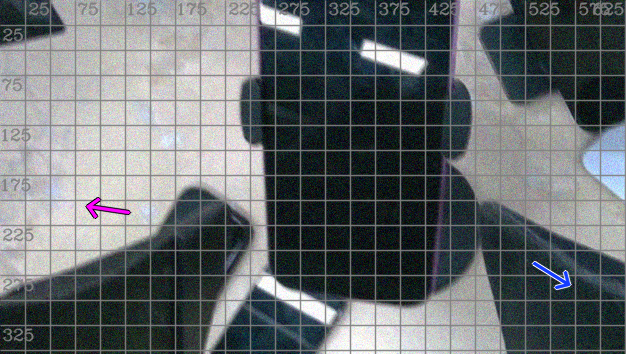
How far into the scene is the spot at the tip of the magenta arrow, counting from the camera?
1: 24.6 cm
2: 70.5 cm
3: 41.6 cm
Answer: 3
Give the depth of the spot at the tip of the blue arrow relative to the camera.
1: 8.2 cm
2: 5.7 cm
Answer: 1
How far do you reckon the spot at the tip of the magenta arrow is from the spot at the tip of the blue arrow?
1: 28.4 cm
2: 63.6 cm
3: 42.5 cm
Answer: 3
